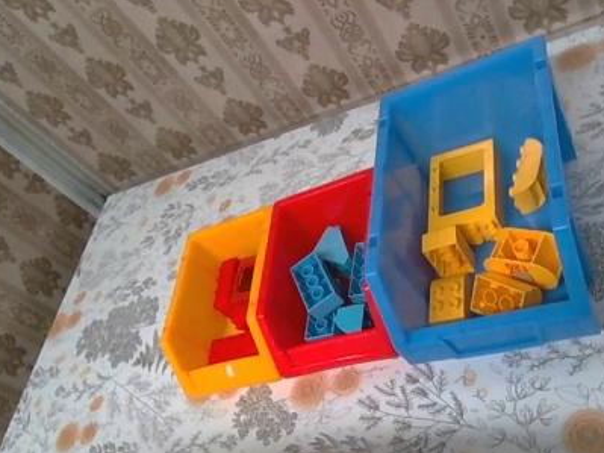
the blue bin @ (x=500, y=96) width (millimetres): 153
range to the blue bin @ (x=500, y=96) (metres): 0.525
